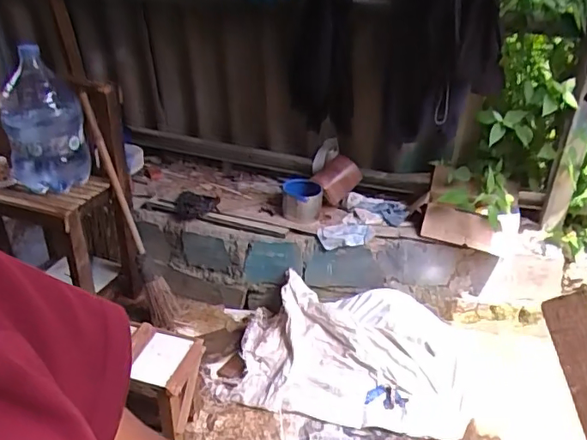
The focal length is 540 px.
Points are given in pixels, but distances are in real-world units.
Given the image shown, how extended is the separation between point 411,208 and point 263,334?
707 millimetres

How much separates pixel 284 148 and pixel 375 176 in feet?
1.315

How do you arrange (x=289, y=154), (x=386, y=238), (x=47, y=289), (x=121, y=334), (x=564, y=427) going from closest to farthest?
1. (x=47, y=289)
2. (x=121, y=334)
3. (x=564, y=427)
4. (x=386, y=238)
5. (x=289, y=154)

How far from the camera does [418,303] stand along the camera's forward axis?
1940 mm

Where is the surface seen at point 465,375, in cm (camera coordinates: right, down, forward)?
(55.9, 50.5, 173.9)

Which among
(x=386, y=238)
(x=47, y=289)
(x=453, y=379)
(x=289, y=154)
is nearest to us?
(x=47, y=289)

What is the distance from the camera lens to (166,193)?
2.138 m

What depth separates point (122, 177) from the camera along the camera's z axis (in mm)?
1912

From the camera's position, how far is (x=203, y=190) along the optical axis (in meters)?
2.192

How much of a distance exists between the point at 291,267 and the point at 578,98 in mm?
1116

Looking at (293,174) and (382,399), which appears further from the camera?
(293,174)

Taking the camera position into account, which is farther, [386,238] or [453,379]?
[386,238]

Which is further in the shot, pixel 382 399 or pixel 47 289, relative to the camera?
pixel 382 399

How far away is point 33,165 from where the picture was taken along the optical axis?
1.760 m

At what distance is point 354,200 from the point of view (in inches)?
81.62

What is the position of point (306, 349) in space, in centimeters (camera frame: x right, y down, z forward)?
(4.6, 45.1, 187.0)

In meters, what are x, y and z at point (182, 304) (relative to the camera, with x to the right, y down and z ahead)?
(-0.441, 0.334, 2.135)

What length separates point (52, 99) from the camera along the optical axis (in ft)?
5.667

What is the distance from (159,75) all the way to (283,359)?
1308 mm

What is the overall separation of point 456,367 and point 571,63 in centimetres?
109.5

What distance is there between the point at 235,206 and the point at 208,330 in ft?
1.630

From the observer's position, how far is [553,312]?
432 millimetres

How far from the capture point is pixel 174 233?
2067mm
